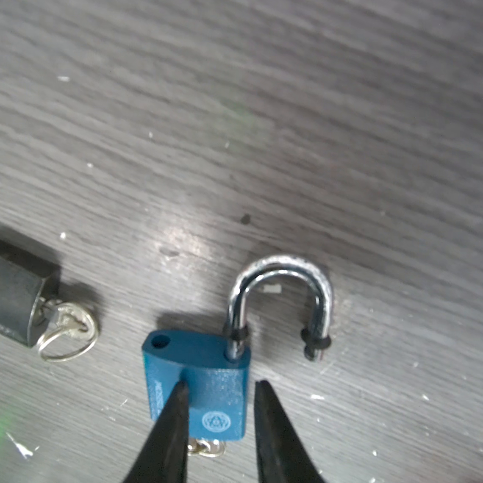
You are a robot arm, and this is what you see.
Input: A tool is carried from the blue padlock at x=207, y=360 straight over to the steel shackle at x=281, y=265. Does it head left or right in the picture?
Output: right
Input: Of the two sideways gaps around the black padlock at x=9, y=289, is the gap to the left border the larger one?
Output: no
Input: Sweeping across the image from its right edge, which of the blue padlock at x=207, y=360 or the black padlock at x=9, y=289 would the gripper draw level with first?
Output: the blue padlock
